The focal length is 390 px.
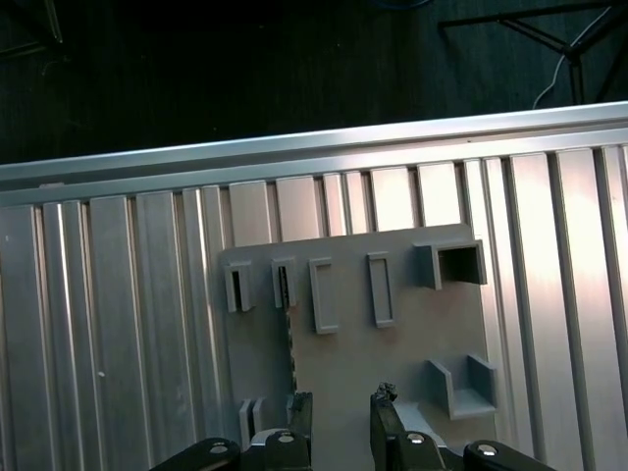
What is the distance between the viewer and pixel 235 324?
31.8 centimetres

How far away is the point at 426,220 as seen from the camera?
1.069 feet

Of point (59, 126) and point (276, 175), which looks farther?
point (59, 126)

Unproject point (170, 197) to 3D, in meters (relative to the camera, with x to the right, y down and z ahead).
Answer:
(-0.119, -0.036, 0.326)

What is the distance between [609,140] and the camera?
12.93 inches

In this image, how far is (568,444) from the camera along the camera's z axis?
0.32 m

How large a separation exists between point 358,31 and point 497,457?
48.41 inches

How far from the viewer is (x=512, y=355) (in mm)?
323

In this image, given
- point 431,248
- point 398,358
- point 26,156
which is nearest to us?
point 431,248

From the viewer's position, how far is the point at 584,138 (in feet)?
1.08

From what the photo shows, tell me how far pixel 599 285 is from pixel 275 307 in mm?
273

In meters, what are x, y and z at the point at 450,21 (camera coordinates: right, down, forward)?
(0.404, -0.642, 1.126)

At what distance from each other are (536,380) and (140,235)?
353 millimetres

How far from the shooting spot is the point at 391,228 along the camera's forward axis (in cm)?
32.5

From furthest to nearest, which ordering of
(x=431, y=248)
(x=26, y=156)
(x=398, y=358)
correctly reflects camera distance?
(x=26, y=156) → (x=398, y=358) → (x=431, y=248)

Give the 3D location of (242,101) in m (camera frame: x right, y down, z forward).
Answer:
(-0.198, -0.397, 1.106)

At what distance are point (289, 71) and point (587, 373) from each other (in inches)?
40.89

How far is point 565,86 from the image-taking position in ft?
3.69

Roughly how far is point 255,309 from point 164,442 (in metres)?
0.14

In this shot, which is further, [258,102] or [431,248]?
[258,102]

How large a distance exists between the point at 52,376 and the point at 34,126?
3.453 feet

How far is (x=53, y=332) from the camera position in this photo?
32.3 centimetres

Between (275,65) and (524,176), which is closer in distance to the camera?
(524,176)
